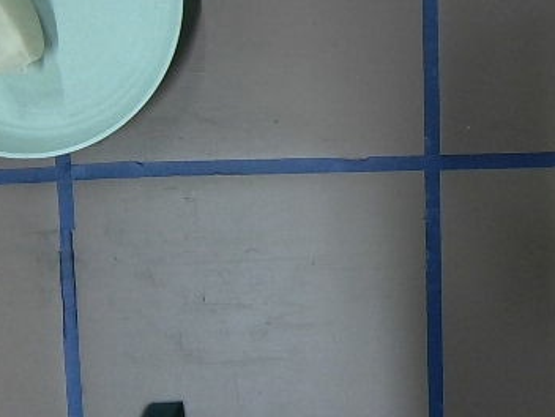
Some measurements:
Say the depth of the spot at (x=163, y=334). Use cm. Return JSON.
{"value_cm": 50.4}
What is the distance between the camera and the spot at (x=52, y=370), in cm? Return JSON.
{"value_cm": 51.7}
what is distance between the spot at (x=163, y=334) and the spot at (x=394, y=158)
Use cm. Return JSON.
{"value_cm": 19.3}
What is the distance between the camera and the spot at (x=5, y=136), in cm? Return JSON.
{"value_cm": 48.5}
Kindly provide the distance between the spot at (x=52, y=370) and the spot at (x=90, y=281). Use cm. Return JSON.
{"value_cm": 6.6}
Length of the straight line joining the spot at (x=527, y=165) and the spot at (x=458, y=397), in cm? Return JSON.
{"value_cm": 16.0}
